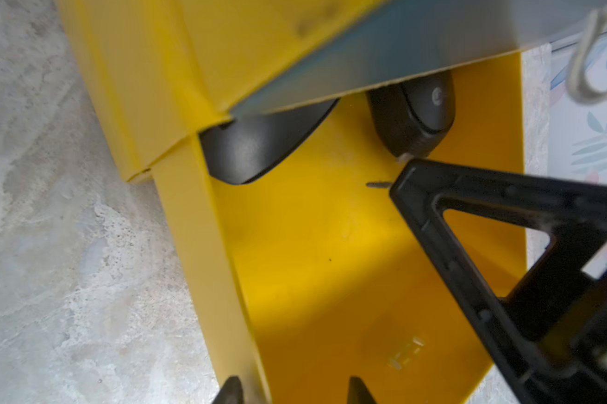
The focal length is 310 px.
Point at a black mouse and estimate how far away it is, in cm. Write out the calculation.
Pixel: (414, 105)
Opposite edges: (376, 129), (455, 108)
Apparent span = sqrt((455 - 376)^2 + (129 - 108)^2) = 82 px
True span: about 5.1 cm
Distance = focal length * true span / apparent span = 310 * 5.1 / 82 = 19.3 cm
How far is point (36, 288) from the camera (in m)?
0.161
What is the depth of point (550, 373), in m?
0.082
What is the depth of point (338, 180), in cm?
20.1
